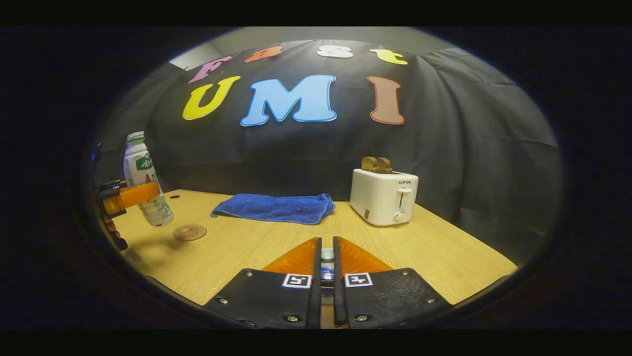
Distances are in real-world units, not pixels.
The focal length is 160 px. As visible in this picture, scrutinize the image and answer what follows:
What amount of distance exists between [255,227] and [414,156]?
2.194ft

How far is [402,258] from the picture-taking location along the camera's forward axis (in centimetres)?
22.3

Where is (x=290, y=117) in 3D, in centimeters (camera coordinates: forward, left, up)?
(54.5, 10.1, 27.7)

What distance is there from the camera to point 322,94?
0.535m

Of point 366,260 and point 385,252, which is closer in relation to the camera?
point 366,260

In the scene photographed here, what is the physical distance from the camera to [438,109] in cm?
48.7

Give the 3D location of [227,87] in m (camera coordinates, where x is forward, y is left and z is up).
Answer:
(0.549, 0.438, 0.523)

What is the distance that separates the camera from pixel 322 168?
587mm

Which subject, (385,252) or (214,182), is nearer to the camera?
(385,252)

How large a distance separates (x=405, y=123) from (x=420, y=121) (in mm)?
93

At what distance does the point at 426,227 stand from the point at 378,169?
23.2cm

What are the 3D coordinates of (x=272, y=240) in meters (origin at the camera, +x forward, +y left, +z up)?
(0.303, 0.093, -0.139)

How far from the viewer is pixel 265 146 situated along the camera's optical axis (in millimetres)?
568

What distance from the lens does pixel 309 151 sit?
1.874ft

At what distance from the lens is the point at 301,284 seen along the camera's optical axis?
0.064 m

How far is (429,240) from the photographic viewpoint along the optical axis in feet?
0.880

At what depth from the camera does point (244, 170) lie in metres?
0.595

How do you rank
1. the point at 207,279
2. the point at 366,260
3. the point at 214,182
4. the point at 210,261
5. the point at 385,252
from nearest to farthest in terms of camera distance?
1. the point at 366,260
2. the point at 207,279
3. the point at 210,261
4. the point at 385,252
5. the point at 214,182

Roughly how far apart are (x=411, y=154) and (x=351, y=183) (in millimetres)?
305

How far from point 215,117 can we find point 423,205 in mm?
1035

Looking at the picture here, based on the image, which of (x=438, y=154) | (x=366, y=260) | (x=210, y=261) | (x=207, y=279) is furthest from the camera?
(x=438, y=154)

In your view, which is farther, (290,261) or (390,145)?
(390,145)

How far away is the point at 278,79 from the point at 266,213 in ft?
2.069
